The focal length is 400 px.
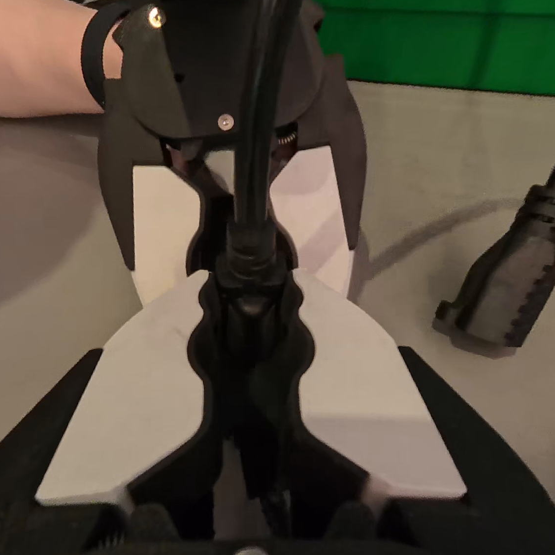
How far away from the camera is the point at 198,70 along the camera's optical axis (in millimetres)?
145

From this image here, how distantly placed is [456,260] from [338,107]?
0.107 meters

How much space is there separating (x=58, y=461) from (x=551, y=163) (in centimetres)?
29.5

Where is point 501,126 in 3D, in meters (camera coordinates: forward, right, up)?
(0.280, 0.148, 0.100)

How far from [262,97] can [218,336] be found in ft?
0.250

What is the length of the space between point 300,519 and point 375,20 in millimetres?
307

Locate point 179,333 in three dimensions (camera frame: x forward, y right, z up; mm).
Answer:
(97, -25, -14)

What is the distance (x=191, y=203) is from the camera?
15.2cm

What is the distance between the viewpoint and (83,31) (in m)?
0.249

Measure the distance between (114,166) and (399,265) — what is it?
0.473ft

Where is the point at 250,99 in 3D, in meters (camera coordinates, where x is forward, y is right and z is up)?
(0.085, -0.006, 0.037)

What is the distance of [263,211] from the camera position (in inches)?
4.17

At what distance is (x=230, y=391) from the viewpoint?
13.6cm

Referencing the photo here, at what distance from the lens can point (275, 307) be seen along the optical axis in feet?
0.414

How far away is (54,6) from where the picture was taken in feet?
0.856

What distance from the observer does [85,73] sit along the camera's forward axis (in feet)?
0.791

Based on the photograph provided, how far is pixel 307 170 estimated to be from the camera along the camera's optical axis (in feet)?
0.503
